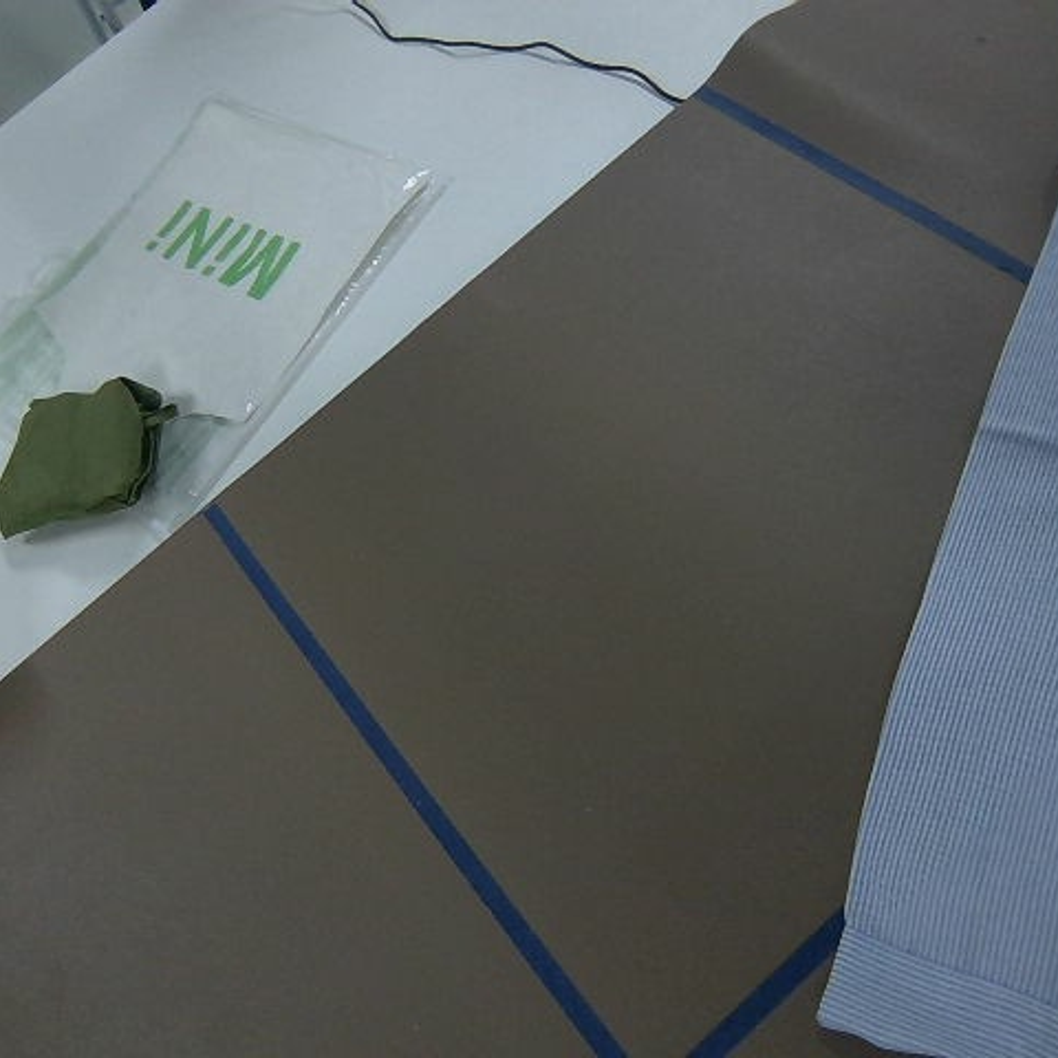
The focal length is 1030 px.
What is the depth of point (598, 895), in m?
0.448
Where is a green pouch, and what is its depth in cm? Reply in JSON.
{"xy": [82, 457], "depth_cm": 74.4}
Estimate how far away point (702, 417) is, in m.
0.540
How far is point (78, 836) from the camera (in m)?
0.535
